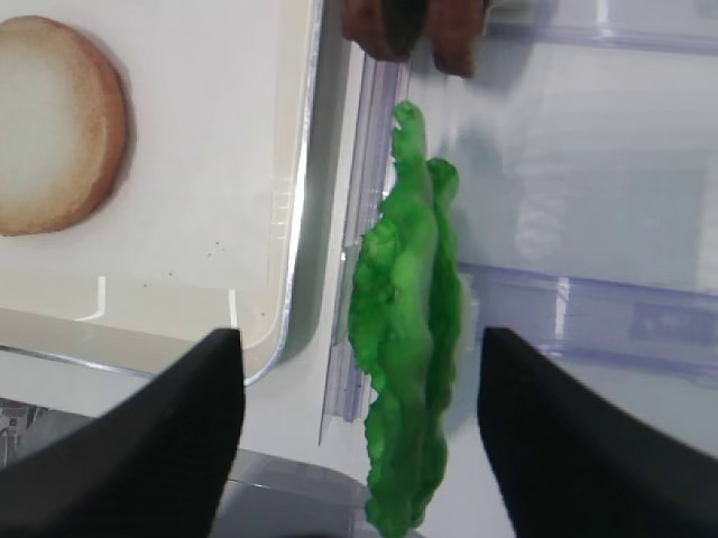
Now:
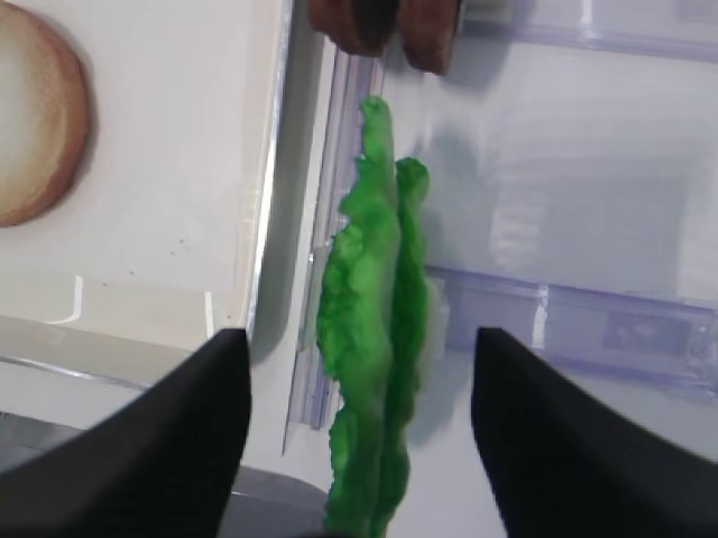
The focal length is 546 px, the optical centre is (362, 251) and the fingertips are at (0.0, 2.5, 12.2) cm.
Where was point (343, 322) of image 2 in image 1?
[382, 316]
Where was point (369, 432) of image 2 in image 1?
[413, 415]
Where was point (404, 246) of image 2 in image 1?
[439, 243]
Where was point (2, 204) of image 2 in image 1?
[48, 211]
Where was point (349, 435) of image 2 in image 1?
[385, 424]
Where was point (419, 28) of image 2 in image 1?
[448, 36]
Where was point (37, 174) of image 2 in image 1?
[81, 181]
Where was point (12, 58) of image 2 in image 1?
[57, 73]
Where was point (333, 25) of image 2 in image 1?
[364, 34]
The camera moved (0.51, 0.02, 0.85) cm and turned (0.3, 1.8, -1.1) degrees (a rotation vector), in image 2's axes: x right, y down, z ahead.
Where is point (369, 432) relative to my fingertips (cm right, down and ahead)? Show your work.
In image 1: (413, 415)
Lens distortion: small
With the camera's turn undone = (413, 415) rotated by (-0.3, -1.8, 1.1) degrees = (393, 419)
Shift in x = 393 - 369 = 24 px
Pixels from centre = 393 - 362 = 31 px
Depth = (focal length · move right - pixels from centre · move ahead) / shift = (546 · 0.51 - 31 · 0.85) / 24 = (278.46 - 26.35) / 24 = 252.11 / 24 = 10.5 cm
Right of the camera = (x - centre x) · depth / focal length = (369 - 362) · 10.5 / 546 = 0.1 cm
Down from the camera = (y - centre y) · depth / focal length = (432 - 251) · 10.5 / 546 = 3.5 cm
Offset = (right, down, depth) - fingertips = (0.1, 3.5, 10.5) - (0.0, 2.5, 12.2) = (0.1, 1.0, -1.7) cm
Between the fingers? yes
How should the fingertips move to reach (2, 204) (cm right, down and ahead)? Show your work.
In image 1: (48, 211)
Lens distortion: small
With the camera's turn undone = (48, 211) rotated by (-0.3, -1.8, 1.1) degrees = (26, 207)
Shift in x = 26 - 2 = 24 px
Pixels from centre = 26 - 362 = -336 px
Depth = (focal length · move right - pixels from centre · move ahead) / shift = (546 · 0.51 - (-336) · 0.85) / 24 = (278.46 - (-285.6)) / 24 = 564.06 / 24 = 23.5 cm
Right of the camera ≈ -15.3 cm
Down from the camera ≈ -2.0 cm
Offset = (right, down, depth) - fingertips = (-15.3, -2.0, 23.5) - (0.0, 2.5, 12.2) = (-15.3, -4.5, 11.3) cm
Between the fingers? no
